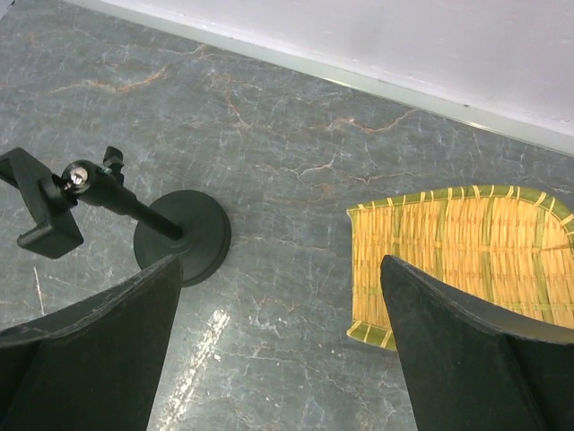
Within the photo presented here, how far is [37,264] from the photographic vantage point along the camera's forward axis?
421mm

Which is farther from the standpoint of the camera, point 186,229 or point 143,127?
point 143,127

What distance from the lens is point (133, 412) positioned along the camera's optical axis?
102 millimetres

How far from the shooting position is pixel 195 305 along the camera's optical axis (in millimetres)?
376

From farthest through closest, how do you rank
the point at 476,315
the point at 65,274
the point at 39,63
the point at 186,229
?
the point at 39,63 > the point at 65,274 > the point at 186,229 > the point at 476,315

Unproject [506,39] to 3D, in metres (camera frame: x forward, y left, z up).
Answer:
(0.332, -0.211, 0.168)

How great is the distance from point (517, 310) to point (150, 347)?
1.093 ft

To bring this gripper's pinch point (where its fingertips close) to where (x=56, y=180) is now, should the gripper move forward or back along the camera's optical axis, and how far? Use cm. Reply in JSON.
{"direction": "forward", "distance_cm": 8.9}

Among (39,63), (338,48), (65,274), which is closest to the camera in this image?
(65,274)

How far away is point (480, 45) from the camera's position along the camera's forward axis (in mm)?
349

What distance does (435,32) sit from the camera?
359 millimetres

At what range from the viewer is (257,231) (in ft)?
1.29

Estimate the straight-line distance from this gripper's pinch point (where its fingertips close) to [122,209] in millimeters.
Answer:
183

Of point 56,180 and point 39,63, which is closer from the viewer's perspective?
point 56,180

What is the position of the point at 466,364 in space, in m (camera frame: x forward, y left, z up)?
(0.080, -0.042, -0.034)

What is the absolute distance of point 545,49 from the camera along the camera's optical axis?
0.32 meters

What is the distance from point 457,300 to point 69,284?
435 millimetres

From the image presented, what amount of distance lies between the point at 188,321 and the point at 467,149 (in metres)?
0.36

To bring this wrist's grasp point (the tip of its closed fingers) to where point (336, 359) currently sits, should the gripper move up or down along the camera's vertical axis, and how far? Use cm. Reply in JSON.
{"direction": "down", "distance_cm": 11.8}

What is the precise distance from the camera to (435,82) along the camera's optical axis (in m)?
0.41

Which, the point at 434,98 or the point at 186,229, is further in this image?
the point at 434,98

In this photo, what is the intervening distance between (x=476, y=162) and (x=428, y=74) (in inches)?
4.71

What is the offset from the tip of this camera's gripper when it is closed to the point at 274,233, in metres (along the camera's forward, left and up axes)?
(0.240, 0.010, 0.001)

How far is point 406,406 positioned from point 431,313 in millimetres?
271

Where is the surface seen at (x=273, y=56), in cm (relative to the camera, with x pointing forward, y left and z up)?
(47.5, 1.7, 21.8)

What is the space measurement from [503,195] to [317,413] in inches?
10.71

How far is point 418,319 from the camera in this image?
108 mm
